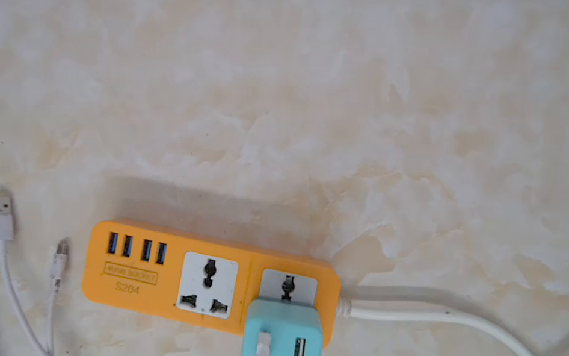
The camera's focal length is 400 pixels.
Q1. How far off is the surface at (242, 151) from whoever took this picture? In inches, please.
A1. It's 10.8 inches away.

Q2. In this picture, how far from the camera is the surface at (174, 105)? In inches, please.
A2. Around 10.8 inches.

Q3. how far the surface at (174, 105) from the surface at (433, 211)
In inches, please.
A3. Approximately 7.3 inches.

